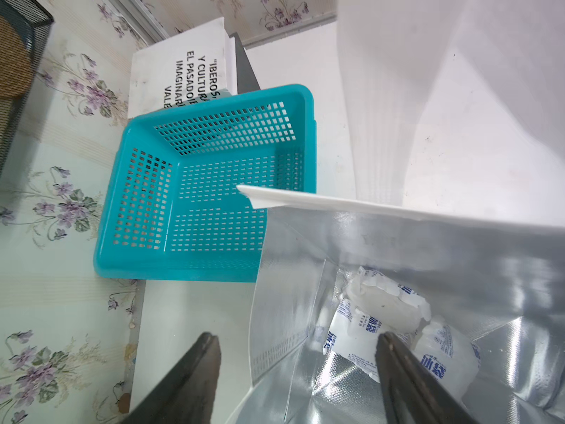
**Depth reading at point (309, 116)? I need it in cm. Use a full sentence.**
The depth at point (309, 116) is 32.7 centimeters.

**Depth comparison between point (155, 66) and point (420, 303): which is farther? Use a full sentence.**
Between point (155, 66) and point (420, 303), the one lying at greater depth is point (155, 66).

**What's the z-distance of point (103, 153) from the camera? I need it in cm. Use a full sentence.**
Point (103, 153) lies at roughly 49.1 centimeters from the camera.

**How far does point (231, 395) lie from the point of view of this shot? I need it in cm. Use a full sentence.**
The z-distance from the camera to point (231, 395) is 37.4 centimeters.

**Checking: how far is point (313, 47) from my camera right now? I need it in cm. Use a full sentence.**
Point (313, 47) lies at roughly 48.7 centimeters from the camera.

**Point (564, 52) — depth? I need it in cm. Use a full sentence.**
The range from the camera to point (564, 52) is 32.6 centimeters.

